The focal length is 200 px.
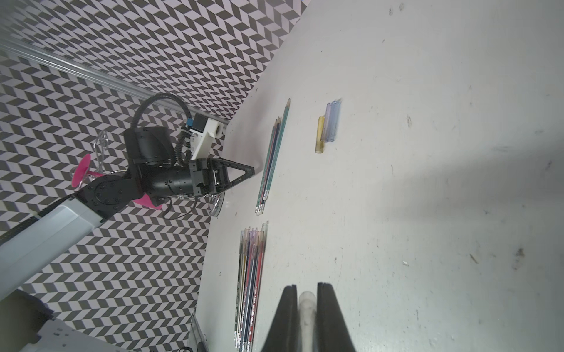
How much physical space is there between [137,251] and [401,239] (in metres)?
0.803

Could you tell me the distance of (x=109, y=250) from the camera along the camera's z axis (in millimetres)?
612

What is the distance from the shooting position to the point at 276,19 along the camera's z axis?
435 millimetres

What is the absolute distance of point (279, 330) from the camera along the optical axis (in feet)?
0.217

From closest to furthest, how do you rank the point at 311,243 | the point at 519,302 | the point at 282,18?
the point at 519,302 → the point at 311,243 → the point at 282,18

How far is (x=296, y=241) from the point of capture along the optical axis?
261 millimetres

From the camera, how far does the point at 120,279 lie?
0.620 metres

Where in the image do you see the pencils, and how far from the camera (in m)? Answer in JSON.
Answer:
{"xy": [248, 274], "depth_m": 0.355}

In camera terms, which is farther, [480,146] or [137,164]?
[137,164]

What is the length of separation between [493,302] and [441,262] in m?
0.029

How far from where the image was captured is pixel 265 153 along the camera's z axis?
1.321 ft

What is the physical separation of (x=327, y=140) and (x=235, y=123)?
0.509 meters

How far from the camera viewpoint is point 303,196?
0.878ft

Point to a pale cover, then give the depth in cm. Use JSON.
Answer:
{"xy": [306, 307], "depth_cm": 7.6}

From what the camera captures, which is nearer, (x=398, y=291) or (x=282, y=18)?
(x=398, y=291)

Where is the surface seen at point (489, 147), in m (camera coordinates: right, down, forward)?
(0.118, -0.021, 0.120)

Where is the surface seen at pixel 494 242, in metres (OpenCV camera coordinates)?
(0.111, 0.030, 0.110)

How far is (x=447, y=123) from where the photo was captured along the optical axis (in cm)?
14.2

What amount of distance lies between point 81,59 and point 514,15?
0.946 meters
